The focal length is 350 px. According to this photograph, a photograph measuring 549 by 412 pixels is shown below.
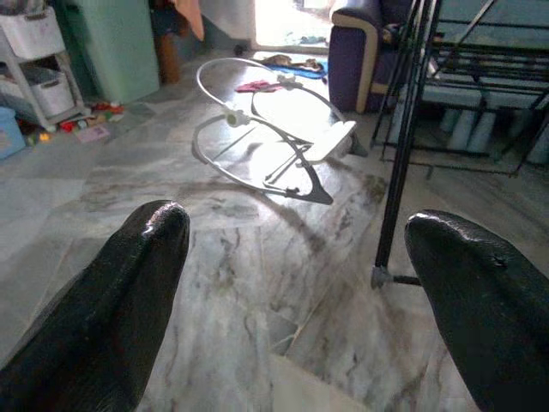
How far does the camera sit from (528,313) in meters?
0.06

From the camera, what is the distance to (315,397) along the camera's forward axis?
2.524 ft

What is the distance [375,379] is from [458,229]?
84.4 centimetres

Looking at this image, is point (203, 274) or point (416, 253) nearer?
point (416, 253)

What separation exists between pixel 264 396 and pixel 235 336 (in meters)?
0.16

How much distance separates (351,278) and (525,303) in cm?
99.2

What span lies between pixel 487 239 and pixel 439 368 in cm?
91.1

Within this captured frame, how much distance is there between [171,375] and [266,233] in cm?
50.6

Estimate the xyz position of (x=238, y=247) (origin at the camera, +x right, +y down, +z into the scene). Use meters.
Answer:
(-0.120, 0.134, 1.098)

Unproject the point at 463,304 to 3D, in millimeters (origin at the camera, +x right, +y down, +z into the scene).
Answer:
(41, 22, 77)

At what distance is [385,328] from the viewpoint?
90.2 cm

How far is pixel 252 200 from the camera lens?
4.182 ft

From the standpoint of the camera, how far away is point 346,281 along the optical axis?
3.321 feet

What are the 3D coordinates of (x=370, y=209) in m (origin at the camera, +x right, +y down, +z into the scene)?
(0.335, 0.018, 1.260)

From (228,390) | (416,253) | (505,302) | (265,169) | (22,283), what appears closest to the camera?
(505,302)

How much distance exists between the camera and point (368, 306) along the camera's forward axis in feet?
3.12

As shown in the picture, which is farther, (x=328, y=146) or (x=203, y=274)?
(x=328, y=146)

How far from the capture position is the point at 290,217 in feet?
3.98

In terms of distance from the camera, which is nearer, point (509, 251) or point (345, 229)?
point (509, 251)

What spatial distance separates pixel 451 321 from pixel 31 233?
52.40 inches

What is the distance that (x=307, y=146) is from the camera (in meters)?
1.55

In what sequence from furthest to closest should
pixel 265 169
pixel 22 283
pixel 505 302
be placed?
1. pixel 265 169
2. pixel 22 283
3. pixel 505 302

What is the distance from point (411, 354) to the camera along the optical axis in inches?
33.52
